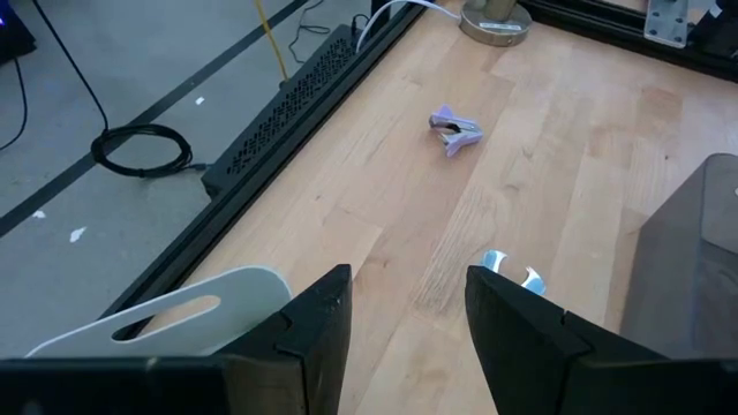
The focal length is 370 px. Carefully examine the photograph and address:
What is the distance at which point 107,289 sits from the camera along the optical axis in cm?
112.1

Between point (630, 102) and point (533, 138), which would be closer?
point (533, 138)

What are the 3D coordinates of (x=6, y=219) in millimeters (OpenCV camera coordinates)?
(-1224, 28, 1239)

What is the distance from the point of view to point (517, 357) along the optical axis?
76 millimetres

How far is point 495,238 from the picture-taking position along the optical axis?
32.6 cm

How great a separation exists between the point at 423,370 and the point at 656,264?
0.192m

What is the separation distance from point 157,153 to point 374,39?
4.074ft

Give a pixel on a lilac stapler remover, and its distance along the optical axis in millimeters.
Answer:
(454, 130), 380 millimeters

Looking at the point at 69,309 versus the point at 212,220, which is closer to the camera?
the point at 212,220

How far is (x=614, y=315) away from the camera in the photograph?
292mm

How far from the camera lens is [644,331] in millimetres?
251

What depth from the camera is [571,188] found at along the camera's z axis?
36.2 centimetres

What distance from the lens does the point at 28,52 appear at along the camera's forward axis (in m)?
1.739

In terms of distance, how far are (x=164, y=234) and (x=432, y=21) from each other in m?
1.113

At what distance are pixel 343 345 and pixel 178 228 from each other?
1.326 metres

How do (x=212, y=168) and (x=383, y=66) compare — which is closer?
(x=383, y=66)

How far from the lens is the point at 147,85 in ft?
5.466

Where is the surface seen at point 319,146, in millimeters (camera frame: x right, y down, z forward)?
(-52, -64, 371)
